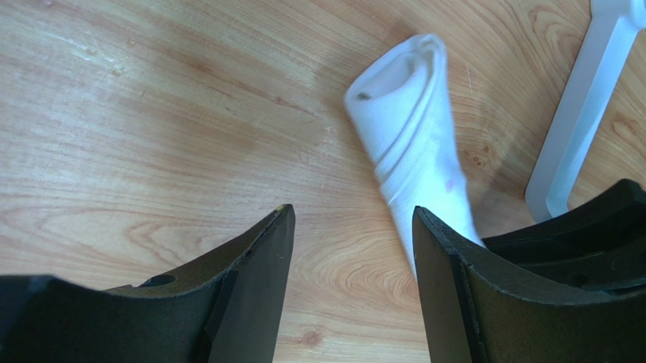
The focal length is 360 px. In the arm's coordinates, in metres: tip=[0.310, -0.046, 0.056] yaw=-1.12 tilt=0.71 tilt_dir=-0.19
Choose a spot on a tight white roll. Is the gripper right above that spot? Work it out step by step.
Tight white roll: pixel (396, 96)
Where the gripper would land: (308, 175)
Offset right in the image ≈ 0.036 m
Offset up in the image ≈ 0.045 m
Image right, in the arm's axes = (cos(yaw), sin(yaw)) = (cos(-1.12), sin(-1.12)) = (0.436, -0.900)
Image up, in the arm's axes = (-sin(yaw), cos(yaw)) = (0.900, 0.436)
Move = offset right · image right + offset up · image up = 0.036 · (0.436, -0.900) + 0.045 · (0.900, 0.436) = (0.056, -0.013) m
New position = tip + move = (0.310, -0.046) + (0.056, -0.013) = (0.366, -0.059) m
Length of the move = √(0.056² + (-0.013)²) = 0.057 m
Lined up (within 0.02 m)? 0.057 ≥ 0.02, so no
